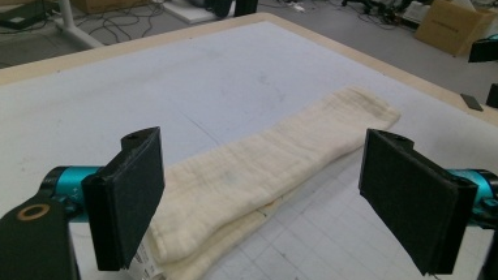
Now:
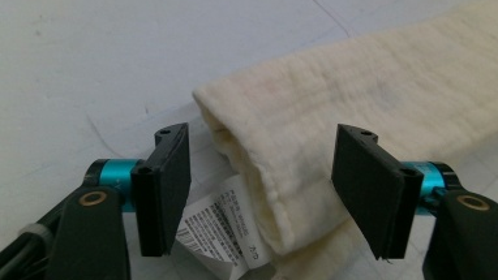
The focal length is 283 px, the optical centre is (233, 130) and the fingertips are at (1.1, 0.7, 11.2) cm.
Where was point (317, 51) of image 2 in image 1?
[190, 159]
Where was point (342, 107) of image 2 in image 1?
[205, 187]
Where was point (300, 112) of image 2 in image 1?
[180, 193]
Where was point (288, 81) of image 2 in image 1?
[172, 177]
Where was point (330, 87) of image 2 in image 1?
[197, 178]
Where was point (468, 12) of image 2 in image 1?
[282, 124]
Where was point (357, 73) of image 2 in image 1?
[213, 168]
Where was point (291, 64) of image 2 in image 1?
[174, 168]
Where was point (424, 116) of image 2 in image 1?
[247, 185]
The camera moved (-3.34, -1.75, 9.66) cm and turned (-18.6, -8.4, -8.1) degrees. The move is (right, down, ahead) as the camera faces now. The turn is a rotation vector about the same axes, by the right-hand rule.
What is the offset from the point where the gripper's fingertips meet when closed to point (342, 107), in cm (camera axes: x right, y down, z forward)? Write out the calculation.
Match in image 1: (205, 187)
Lens distortion: small
With the camera's turn undone = (205, 187) rotated by (18.6, 8.4, 8.1) degrees = (246, 93)
Shift in x = 246 - 342 = -96 px
Pixels from centre = 246 - 233 = 13 px
Depth = (focal length * move right - pixels from centre * move ahead) / shift = (283 * (-3.34) - 13 * 9.66) / (-96) = (-945.22 - 125.58) / (-96) = -1070.8 / (-96) = 11.2 cm
Right of the camera = (x - centre x) * depth / focal length = (342 - 233) * 11.2 / 283 = 4.3 cm
Down from the camera = (y - centre y) * depth / focal length = (107 - 130) * 11.2 / 283 = -0.9 cm
From the fingertips = (right, down, depth) - fingertips = (4.3, -0.9, 11.2) - (1.1, 0.7, 11.2) = (3.2, -1.6, 0.0) cm
Would the fingertips close on that exact spot? maybe
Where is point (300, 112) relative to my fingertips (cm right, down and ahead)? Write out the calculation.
Match in image 1: (180, 193)
Lens distortion: small
With the camera's turn undone = (180, 193) rotated by (18.6, 8.4, 8.1) degrees = (221, 95)
Shift in x = 221 - 300 = -79 px
Pixels from centre = 221 - 233 = -12 px
Depth = (focal length * move right - pixels from centre * move ahead) / shift = (283 * (-3.34) - (-12) * 9.66) / (-79) = (-945.22 - (-115.92)) / (-79) = -829.3 / (-79) = 10.5 cm
Right of the camera = (x - centre x) * depth / focal length = (300 - 233) * 10.5 / 283 = 2.5 cm
Down from the camera = (y - centre y) * depth / focal length = (112 - 130) * 10.5 / 283 = -0.7 cm
From the fingertips = (right, down, depth) - fingertips = (2.5, -0.7, 10.5) - (1.1, 0.7, 11.2) = (1.4, -1.4, -0.7) cm
Would the fingertips close on that exact spot? maybe
